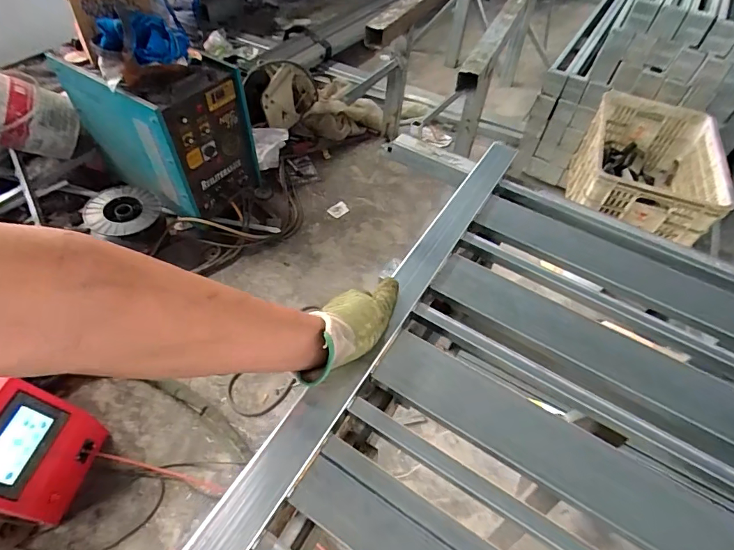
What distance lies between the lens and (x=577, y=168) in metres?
1.53

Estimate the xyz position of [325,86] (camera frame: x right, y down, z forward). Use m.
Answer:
(-0.253, -1.138, 2.506)

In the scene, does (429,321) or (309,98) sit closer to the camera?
(429,321)

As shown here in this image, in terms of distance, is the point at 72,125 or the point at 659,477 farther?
the point at 72,125

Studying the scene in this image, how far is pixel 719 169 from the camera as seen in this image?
47.64 inches

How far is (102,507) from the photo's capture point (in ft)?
3.88

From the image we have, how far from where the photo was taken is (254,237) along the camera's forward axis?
177.8cm

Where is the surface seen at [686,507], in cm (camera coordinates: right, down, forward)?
(33.6, 24.5, 45.8)

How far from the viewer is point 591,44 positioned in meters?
1.80

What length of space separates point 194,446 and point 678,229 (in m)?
1.52

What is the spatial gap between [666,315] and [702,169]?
96.6cm

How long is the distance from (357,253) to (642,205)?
1060 mm

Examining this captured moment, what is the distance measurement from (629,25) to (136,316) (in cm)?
181.6

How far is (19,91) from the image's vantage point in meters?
1.60

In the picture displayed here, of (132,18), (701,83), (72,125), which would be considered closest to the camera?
(132,18)

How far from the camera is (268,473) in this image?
0.44 meters

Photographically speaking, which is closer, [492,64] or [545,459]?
[545,459]

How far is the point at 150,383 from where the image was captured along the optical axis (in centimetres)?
139.8

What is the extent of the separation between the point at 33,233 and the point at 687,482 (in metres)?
0.65

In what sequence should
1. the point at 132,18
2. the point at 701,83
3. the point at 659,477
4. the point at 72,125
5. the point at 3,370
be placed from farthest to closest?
1. the point at 72,125
2. the point at 701,83
3. the point at 132,18
4. the point at 659,477
5. the point at 3,370

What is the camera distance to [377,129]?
2.42 meters

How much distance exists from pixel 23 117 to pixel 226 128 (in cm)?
81.4

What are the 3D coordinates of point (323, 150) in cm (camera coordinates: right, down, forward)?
(-24.5, -69.4, 232.7)
